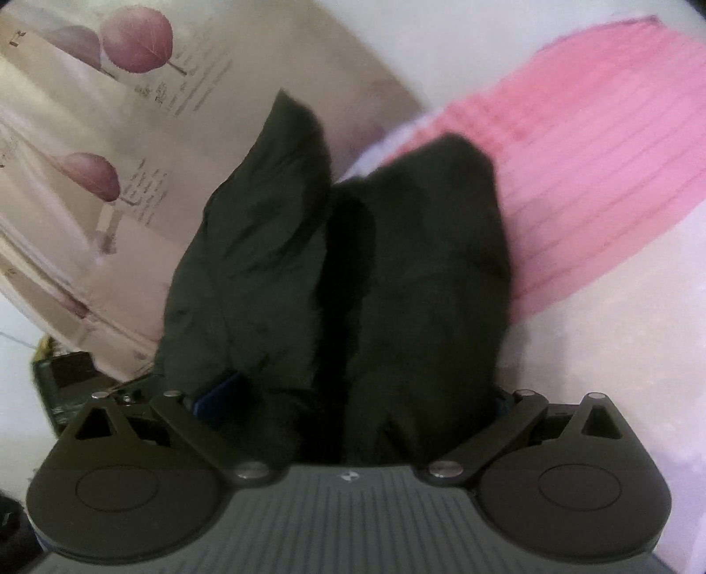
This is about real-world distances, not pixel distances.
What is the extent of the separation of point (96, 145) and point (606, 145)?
65.5 centimetres

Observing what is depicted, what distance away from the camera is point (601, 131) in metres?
0.150

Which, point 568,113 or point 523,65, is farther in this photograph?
point 523,65

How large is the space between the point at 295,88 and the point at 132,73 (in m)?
0.225

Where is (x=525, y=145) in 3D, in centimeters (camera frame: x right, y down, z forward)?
(13.9, -11.4, 20.5)

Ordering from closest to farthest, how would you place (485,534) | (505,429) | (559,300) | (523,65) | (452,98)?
(485,534) → (505,429) → (559,300) → (523,65) → (452,98)

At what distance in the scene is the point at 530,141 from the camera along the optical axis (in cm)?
20.3

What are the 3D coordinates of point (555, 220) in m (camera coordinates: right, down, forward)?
(0.119, -0.041, 0.154)

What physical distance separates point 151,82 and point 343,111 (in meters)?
0.261

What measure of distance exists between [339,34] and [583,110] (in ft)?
0.911

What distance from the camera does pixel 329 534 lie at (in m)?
0.040

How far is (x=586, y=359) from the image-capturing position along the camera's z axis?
0.107 m

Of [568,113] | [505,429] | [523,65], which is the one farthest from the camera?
[523,65]

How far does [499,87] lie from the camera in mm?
282

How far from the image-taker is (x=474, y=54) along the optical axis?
0.953ft

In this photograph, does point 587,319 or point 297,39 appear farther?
point 297,39

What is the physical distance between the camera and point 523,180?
19.0 centimetres

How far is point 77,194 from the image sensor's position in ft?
1.740

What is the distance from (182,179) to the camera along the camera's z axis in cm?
47.3

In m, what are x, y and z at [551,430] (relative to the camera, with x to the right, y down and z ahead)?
(0.060, 0.040, 0.076)

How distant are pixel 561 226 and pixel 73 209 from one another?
884 millimetres

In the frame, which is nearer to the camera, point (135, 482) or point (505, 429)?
point (135, 482)
